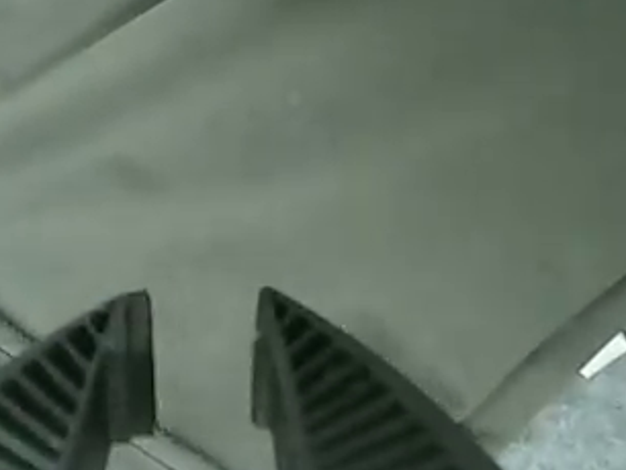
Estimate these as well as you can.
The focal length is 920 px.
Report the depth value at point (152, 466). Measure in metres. 0.238 m
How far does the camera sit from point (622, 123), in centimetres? 22.2 cm
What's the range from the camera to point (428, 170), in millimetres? 223 mm
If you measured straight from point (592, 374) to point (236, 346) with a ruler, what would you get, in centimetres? 9.0 cm
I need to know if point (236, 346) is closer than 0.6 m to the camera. Yes
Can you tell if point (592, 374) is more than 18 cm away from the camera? Yes
